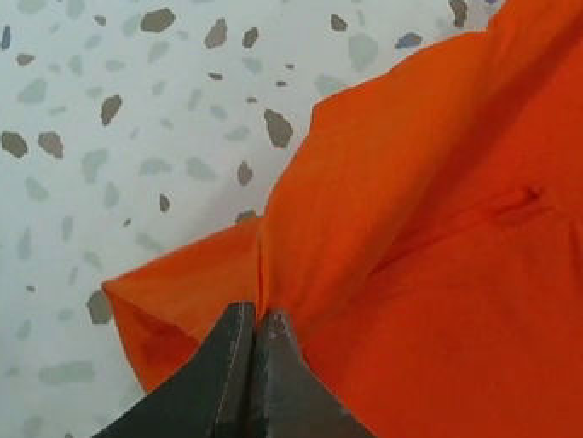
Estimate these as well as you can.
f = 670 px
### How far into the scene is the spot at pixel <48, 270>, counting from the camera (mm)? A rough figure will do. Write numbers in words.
three hundred seventy-two millimetres

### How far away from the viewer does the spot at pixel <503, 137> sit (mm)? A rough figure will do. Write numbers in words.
three hundred sixty-five millimetres

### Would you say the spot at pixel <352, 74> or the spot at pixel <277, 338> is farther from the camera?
the spot at pixel <352, 74>

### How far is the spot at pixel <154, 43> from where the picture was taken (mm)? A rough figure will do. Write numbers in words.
three hundred ninety-seven millimetres

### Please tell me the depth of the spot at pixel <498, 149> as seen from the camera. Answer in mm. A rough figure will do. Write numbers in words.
three hundred sixty-four millimetres

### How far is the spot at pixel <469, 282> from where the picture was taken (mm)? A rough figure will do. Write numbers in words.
three hundred forty-six millimetres

